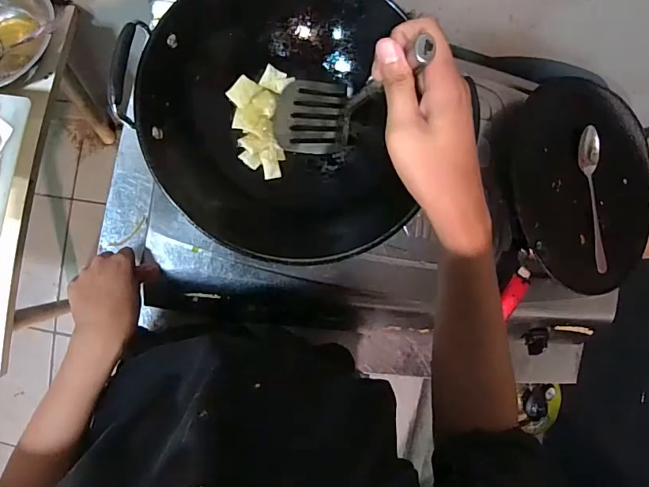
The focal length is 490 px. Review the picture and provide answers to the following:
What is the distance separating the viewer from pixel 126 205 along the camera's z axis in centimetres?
61.8

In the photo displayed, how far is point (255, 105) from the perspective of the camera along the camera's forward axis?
0.516 m

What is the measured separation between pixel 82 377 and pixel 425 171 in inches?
13.06

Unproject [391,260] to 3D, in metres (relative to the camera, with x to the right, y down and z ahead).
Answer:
(0.079, 0.020, 0.573)

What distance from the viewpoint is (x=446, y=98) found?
289 millimetres

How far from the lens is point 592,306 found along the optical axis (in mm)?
657

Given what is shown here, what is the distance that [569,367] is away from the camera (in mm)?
801

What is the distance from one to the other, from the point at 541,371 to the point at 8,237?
2.934 feet

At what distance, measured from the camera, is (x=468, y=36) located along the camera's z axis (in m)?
0.636

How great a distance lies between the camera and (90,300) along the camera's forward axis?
427 mm

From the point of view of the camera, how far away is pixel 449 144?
29.4 cm

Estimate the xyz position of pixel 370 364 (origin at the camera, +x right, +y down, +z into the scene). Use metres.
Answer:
(0.070, 0.174, 0.693)

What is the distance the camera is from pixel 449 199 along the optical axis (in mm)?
306

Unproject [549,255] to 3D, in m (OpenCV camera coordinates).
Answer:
(0.301, 0.020, 0.598)
